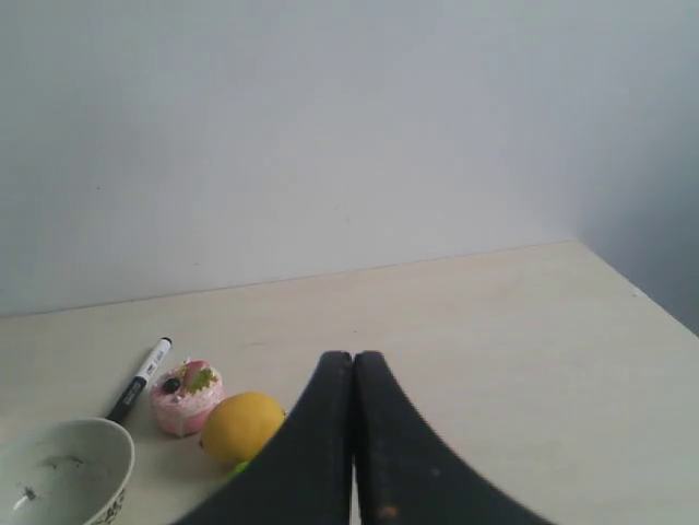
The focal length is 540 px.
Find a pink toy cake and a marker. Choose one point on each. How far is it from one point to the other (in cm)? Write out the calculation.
Pink toy cake: pixel (187, 397), depth: about 49.0 cm
Marker: pixel (141, 378), depth: about 56.0 cm
Gap across the image: about 6.8 cm
Depth gap = 56.0 - 49.0 = 7.0 cm
Total distance = sqrt(gap across the image^2 + depth gap^2) = sqrt(6.8^2 + 7.0^2) = 9.8 cm
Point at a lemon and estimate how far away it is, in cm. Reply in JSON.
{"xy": [243, 428], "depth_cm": 43.7}
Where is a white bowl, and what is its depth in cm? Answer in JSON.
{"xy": [60, 470], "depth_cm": 45.1}
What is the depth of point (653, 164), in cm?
73.6
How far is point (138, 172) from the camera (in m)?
0.648
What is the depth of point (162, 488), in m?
0.451
